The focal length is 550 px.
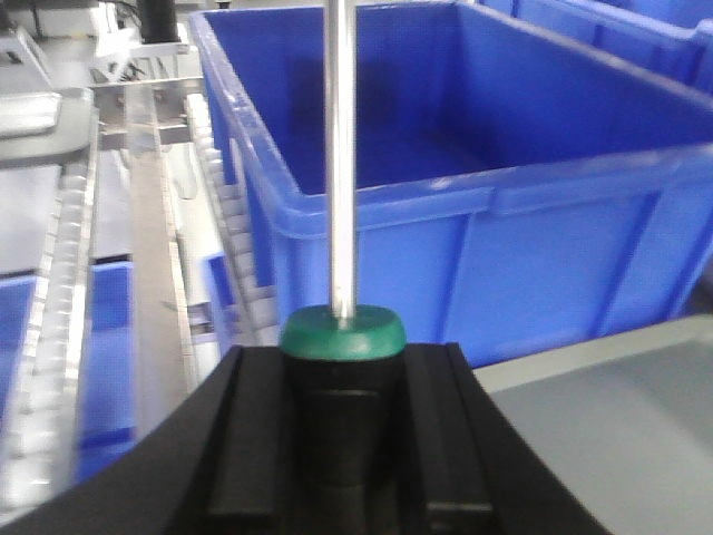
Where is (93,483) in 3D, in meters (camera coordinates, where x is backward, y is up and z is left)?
(-0.069, -0.030, 0.031)

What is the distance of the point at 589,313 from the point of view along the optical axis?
1.365ft

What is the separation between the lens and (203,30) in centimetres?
57.9

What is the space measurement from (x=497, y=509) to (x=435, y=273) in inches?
10.85

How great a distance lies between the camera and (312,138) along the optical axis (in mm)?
748

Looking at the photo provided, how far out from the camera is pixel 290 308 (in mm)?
347

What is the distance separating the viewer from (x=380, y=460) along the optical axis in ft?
0.34

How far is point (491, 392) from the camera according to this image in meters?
0.39

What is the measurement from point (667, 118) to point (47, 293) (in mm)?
548

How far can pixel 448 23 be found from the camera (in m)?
0.73

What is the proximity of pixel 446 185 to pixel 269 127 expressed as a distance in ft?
1.52

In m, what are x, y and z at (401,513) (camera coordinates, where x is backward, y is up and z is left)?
(-0.089, -0.043, -0.009)

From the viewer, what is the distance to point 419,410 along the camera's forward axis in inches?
3.51

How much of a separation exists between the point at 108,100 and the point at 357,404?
0.98 m

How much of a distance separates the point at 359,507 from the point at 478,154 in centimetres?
66.0

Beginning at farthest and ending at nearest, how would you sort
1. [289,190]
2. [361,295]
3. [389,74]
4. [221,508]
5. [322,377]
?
[389,74] → [361,295] → [289,190] → [322,377] → [221,508]

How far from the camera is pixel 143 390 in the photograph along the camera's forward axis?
0.38 m

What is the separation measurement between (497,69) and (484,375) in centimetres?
40.2

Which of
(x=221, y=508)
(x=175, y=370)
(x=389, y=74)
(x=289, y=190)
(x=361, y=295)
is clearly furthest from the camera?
(x=389, y=74)

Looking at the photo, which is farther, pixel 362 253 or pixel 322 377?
pixel 362 253

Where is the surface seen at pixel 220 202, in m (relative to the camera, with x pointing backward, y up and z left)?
(-0.653, 0.049, 0.148)

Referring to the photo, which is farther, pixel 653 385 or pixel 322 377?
pixel 653 385

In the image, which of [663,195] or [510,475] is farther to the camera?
[663,195]
